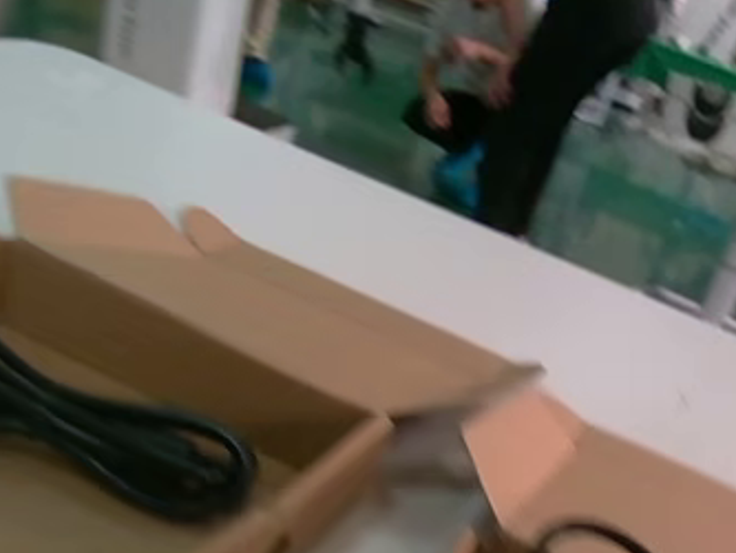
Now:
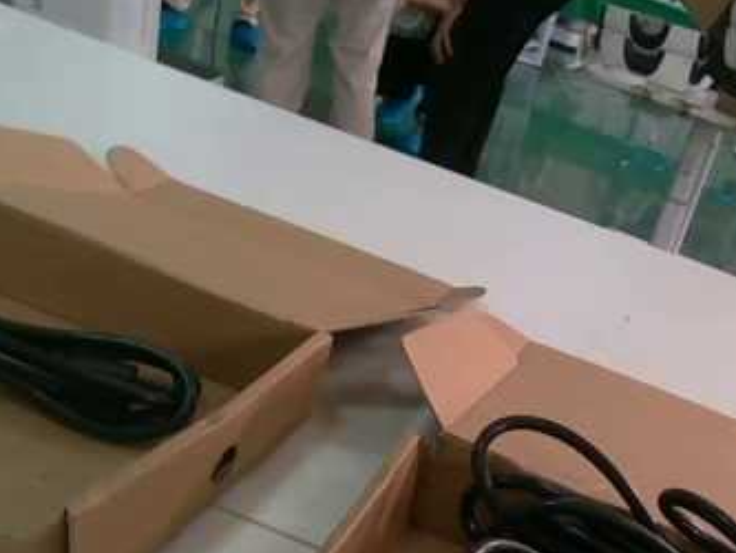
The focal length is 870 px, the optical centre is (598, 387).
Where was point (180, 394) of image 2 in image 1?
[235, 471]
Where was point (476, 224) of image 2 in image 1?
[536, 295]
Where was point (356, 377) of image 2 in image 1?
[412, 457]
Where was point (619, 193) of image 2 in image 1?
[672, 253]
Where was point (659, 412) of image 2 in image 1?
[717, 508]
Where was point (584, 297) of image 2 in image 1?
[642, 376]
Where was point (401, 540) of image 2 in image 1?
out of view
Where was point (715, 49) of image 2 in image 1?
out of view
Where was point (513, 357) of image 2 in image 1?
[571, 443]
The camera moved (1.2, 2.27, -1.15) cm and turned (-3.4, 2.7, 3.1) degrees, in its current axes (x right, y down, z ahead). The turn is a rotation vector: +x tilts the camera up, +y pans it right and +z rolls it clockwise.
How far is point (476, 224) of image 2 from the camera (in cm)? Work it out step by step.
Match in image 1: (536, 295)
Lens distortion: small
Corrected for the turn = (536, 295) rotated by (3.4, -2.7, -3.1) degrees = (488, 247)
Shift in y = 247 - 224 = 23 px
Pixels from centre = 247 - 387 = -140 px
Depth = (focal length * move down - pixels from centre * move ahead) / shift = (870 * 2.27 - (-140) * (-1.15)) / 23 = (1974.9 - 161) / 23 = 1813.9 / 23 = 78.9 cm
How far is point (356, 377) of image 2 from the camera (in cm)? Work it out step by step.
Match in image 1: (412, 457)
Lens distortion: small
Corrected for the turn = (412, 457) rotated by (3.4, -2.7, -3.1) degrees = (372, 417)
Shift in y = 417 - 377 = 40 px
Pixels from centre = 417 - 387 = 30 px
Depth = (focal length * move down - pixels from centre * move ahead) / shift = (870 * 2.27 - 30 * (-1.15)) / 40 = (1974.9 - (-34.5)) / 40 = 2009.4 / 40 = 50.2 cm
